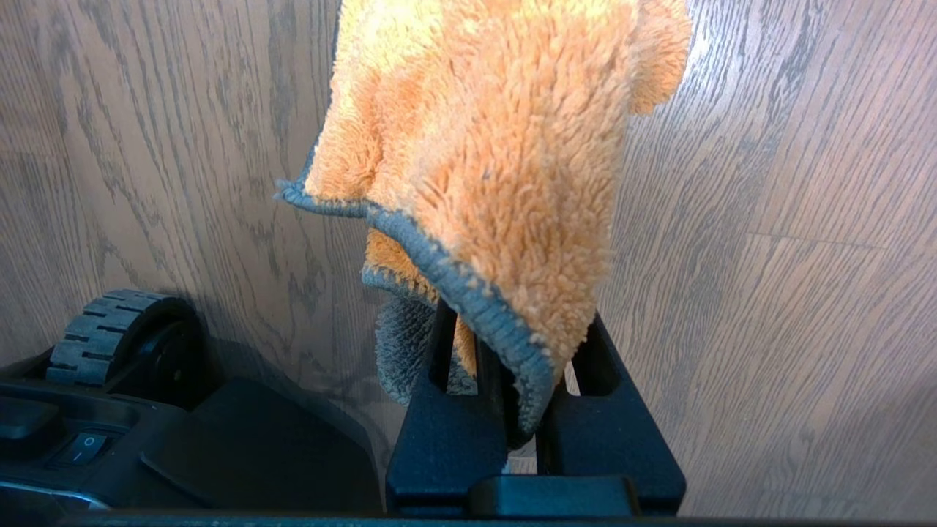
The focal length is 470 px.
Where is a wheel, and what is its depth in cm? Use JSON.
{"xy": [108, 331], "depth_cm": 39.6}
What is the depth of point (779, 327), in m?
0.466
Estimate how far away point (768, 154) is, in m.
0.399
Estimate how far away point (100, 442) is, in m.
0.340
